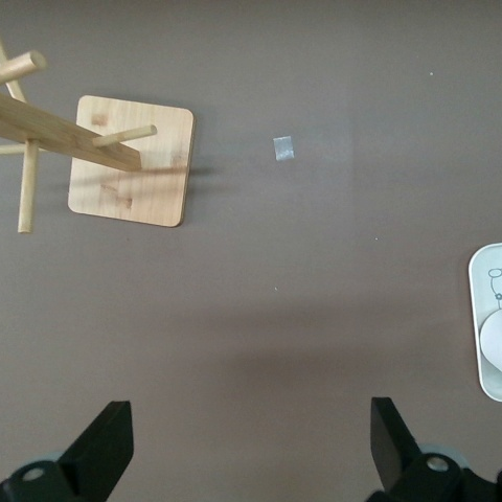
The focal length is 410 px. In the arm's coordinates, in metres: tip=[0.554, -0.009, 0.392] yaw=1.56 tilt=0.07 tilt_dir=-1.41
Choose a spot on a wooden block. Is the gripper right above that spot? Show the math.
Wooden block: at (146, 196)
Going straight down, the gripper lands at: (291, 271)
Gap right in the image ≈ -0.195 m
Gap up in the image ≈ 0.108 m
Image right, in the arm's axes = (cos(yaw), sin(yaw)) = (cos(1.56), sin(1.56)) = (0.011, 1.000)
Image up, in the arm's axes = (-sin(yaw), cos(yaw)) = (-1.000, 0.011)
Move = gap right × image right + gap up × image up = -0.195 × (0.011, 1.000) + 0.108 × (-1.000, 0.011) = (-0.110, -0.194) m
New position = tip + move = (0.554, -0.009) + (-0.110, -0.194) = (0.444, -0.203) m
Length of the move = √((-0.110)² + (-0.194)²) = 0.223 m
Lined up (within 0.02 m)? 0.223 ≥ 0.02, so no
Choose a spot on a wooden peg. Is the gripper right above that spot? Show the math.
Wooden peg: at (19, 67)
Going straight down, the gripper lands at: (291, 271)
Gap right in the image ≈ -0.137 m
Gap up in the image ≈ 0.164 m
Image right, in the arm's axes = (cos(yaw), sin(yaw)) = (cos(1.56), sin(1.56)) = (0.011, 1.000)
Image up, in the arm's axes = (-sin(yaw), cos(yaw)) = (-1.000, 0.011)
Move = gap right × image right + gap up × image up = -0.137 × (0.011, 1.000) + 0.164 × (-1.000, 0.011) = (-0.166, -0.135) m
New position = tip + move = (0.554, -0.009) + (-0.166, -0.135) = (0.388, -0.144) m
Length of the move = √((-0.166)² + (-0.135)²) = 0.214 m
Lined up (within 0.02 m)? 0.214 ≥ 0.02, so no
